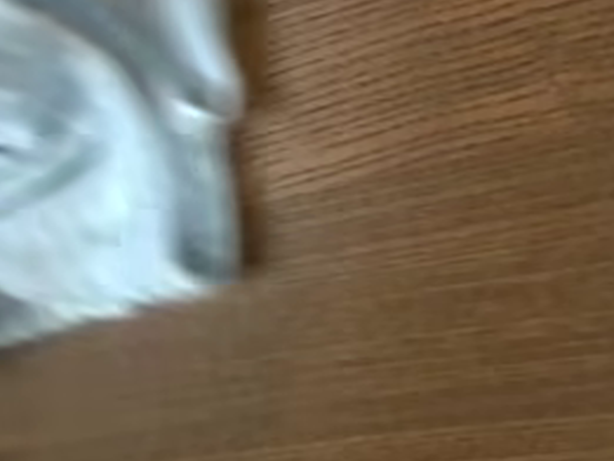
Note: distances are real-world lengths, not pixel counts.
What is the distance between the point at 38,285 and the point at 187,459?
79 mm

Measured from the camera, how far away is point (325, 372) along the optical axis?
9.80 inches

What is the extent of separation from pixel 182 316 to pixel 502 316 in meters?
0.106

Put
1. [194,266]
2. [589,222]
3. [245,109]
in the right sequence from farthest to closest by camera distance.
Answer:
[194,266]
[245,109]
[589,222]

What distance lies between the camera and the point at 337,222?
233 millimetres

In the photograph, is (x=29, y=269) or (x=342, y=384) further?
(x=29, y=269)

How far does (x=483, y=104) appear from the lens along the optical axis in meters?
0.209

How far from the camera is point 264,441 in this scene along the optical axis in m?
0.264

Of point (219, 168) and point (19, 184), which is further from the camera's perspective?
point (19, 184)

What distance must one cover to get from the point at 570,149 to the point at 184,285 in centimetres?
13.0

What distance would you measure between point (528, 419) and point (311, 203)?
0.095 m

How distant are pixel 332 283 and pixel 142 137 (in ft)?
0.244

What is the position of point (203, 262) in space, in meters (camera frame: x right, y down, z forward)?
(-0.032, 0.010, 0.252)

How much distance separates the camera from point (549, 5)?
197mm

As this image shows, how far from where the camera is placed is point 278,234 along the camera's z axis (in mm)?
241

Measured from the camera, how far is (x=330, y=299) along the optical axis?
9.49 inches

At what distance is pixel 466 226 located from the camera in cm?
22.0

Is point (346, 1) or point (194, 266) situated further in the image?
point (194, 266)

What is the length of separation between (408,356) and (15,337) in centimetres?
14.2

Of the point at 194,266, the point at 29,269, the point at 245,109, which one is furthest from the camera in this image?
the point at 29,269

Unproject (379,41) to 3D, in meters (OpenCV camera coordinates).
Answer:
(0.021, -0.053, 0.214)

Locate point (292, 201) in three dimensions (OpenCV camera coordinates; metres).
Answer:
(-0.003, -0.009, 0.236)

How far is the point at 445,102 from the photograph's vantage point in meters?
0.213
